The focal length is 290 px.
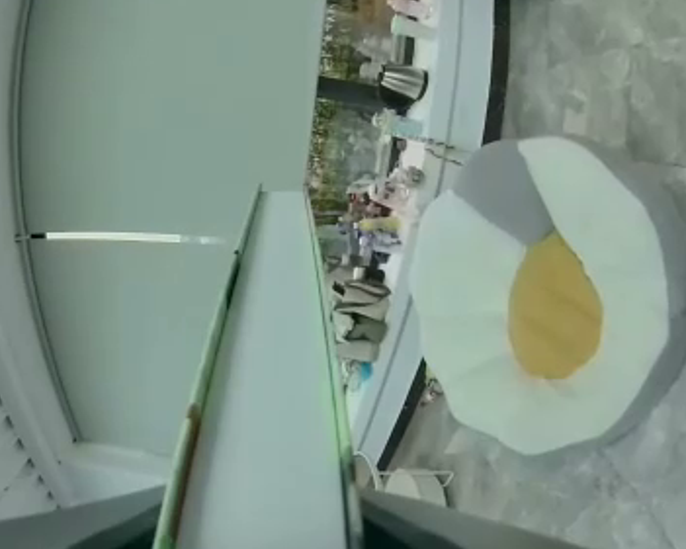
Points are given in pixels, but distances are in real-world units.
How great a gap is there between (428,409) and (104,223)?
2.135 metres

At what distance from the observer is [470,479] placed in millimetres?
1145

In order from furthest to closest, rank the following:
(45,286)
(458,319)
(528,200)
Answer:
(45,286)
(458,319)
(528,200)

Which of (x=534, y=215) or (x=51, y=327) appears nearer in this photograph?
(x=534, y=215)

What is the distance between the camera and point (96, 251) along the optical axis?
4.336 ft

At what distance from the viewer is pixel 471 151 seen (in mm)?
1382

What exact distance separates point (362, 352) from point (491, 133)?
1251 millimetres

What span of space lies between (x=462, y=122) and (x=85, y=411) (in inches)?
118.67

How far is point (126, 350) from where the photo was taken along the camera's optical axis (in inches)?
58.85

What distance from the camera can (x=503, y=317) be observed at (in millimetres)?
984

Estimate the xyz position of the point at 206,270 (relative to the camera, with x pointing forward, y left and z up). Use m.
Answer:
(1.481, 0.722, 0.041)

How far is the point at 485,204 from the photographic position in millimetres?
948

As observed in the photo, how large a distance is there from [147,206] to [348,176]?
1.177 m

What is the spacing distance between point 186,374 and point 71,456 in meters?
1.445

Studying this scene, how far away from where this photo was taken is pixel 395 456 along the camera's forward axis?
1.856 m

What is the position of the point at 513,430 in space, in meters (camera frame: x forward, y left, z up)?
(0.751, -0.513, -0.419)

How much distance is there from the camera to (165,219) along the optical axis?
54.02 inches

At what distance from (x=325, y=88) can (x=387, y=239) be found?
0.802 m

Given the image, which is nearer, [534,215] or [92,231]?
[534,215]

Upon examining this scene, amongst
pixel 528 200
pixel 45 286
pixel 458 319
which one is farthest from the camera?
pixel 45 286

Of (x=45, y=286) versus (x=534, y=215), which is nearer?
(x=534, y=215)

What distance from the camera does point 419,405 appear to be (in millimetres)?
1717

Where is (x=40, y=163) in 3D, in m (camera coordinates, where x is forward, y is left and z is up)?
(1.125, 1.600, 0.741)
